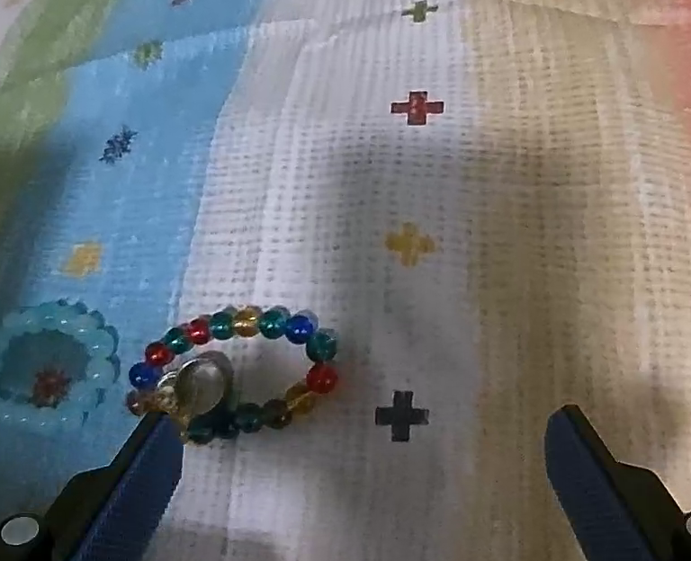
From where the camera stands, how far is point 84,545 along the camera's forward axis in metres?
0.071

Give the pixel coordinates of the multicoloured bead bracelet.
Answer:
(239, 370)

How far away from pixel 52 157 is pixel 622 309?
0.871ft

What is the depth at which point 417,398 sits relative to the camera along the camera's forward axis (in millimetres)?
164

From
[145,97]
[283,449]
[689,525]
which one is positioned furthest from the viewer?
[145,97]

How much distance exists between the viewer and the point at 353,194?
0.645ft

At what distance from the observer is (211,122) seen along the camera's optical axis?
230mm

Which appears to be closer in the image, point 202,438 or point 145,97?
point 202,438

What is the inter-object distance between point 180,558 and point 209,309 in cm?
8.7

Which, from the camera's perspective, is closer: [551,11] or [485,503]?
[485,503]

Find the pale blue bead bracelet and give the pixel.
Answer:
[55,361]

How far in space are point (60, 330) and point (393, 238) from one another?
0.139 metres

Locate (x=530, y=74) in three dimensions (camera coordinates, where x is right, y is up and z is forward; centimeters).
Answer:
(7.3, 8.3, 20.3)

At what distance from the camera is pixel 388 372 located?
169 mm

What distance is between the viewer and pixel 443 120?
201mm

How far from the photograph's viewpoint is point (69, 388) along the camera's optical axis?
19.4 cm

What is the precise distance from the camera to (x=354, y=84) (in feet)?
0.716

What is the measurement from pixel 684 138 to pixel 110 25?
31.4 centimetres

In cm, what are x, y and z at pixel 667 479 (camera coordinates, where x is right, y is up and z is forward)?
(9.5, -6.0, 13.6)
